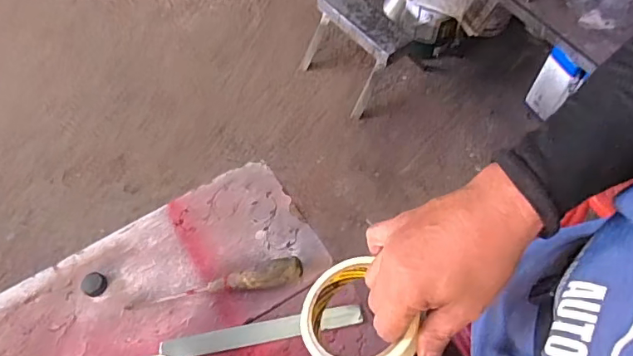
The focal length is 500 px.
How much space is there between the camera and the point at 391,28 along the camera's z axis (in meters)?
1.377

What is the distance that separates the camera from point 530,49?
5.109ft

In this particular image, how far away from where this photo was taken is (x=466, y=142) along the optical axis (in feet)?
4.835

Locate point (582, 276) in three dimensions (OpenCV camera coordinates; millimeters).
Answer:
(161, 60, 305)

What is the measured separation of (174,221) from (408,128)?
0.998 meters

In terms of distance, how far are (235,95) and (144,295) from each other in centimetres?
106.1

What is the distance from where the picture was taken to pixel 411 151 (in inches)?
57.91

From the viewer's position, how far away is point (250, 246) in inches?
25.04

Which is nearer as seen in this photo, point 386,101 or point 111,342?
point 111,342

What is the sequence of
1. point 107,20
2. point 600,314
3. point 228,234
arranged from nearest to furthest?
point 600,314 < point 228,234 < point 107,20

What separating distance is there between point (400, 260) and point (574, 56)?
3.684ft

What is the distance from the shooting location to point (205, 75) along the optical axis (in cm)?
165.8

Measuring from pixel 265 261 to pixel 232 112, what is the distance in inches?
39.01

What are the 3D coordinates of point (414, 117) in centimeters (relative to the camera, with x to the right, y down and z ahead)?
(29.8, -18.3, 152.7)

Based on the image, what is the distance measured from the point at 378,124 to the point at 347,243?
0.412m

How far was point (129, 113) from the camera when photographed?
1.643 metres

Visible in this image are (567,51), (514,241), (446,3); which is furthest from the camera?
(446,3)

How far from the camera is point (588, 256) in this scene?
0.315m

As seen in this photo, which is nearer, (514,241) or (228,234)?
(514,241)

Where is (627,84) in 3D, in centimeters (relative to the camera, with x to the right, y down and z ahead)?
(19.5, -5.9, 32.2)

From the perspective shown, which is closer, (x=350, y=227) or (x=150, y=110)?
(x=350, y=227)

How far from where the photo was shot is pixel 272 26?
1.730 metres

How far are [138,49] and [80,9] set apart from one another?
243mm
